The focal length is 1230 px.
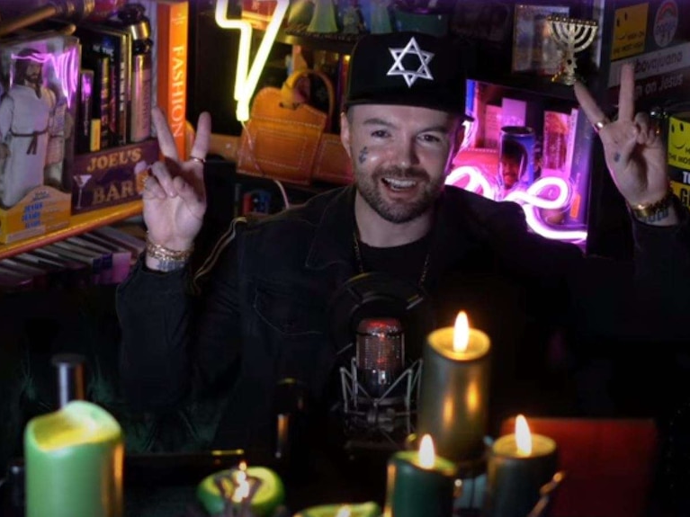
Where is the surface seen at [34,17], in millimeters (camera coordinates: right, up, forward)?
(-711, 553, 2830)

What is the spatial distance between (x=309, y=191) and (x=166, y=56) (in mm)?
516

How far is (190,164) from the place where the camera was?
6.69 ft

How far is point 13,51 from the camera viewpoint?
272cm

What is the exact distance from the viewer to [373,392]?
5.24ft

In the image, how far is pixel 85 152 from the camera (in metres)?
3.06

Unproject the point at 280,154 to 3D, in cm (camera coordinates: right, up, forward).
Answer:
(-18, 29, 338)

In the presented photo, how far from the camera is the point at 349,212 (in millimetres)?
2352

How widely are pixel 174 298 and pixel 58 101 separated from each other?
0.99 m

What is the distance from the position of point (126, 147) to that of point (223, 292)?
0.98 meters

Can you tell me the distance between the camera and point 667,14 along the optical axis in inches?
108

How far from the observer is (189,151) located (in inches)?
135

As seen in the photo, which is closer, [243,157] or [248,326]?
[248,326]

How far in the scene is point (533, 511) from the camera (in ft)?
3.56

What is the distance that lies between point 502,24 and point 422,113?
0.69 m

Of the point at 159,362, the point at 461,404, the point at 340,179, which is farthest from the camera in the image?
the point at 340,179

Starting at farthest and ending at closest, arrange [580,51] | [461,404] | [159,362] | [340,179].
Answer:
[340,179] > [580,51] > [159,362] > [461,404]

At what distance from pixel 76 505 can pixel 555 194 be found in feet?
6.22

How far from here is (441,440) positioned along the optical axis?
3.91 feet

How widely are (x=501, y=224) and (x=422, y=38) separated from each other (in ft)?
1.38

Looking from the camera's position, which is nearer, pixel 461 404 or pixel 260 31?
pixel 461 404

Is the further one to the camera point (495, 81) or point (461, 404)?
point (495, 81)

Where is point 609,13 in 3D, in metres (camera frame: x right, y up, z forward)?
(0.56, 0.52, 2.62)
